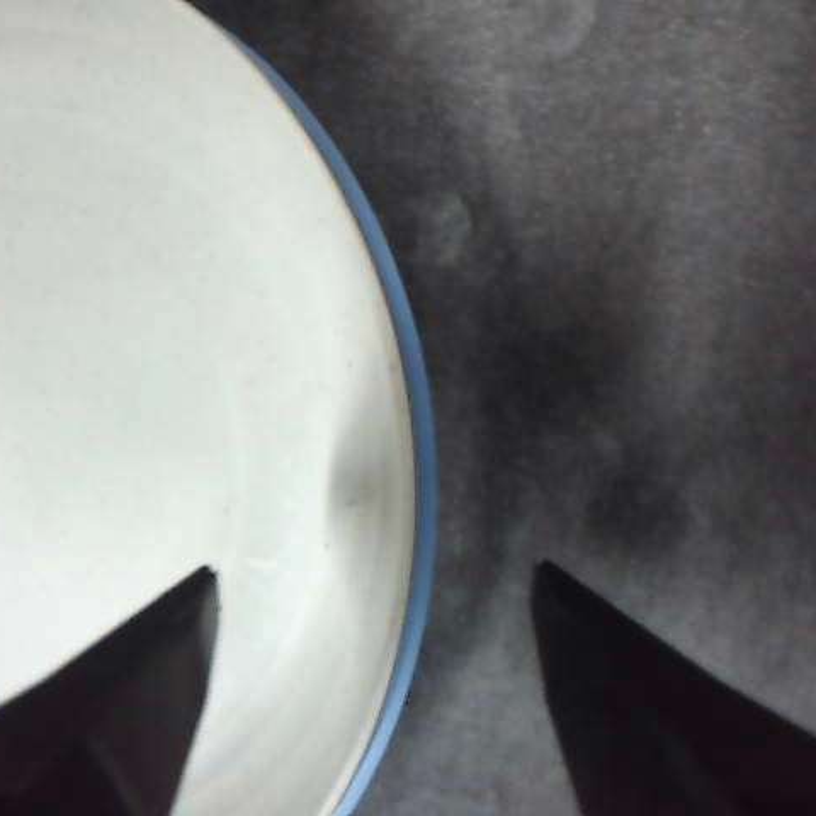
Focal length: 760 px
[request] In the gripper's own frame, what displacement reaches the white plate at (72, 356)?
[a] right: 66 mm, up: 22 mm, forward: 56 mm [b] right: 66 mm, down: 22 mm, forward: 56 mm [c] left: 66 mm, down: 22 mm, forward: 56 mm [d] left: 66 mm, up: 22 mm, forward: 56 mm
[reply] [d]
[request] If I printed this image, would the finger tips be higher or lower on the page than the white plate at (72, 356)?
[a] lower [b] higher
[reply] [a]
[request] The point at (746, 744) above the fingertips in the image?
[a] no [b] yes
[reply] [a]
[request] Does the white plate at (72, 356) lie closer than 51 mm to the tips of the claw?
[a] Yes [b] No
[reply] [b]
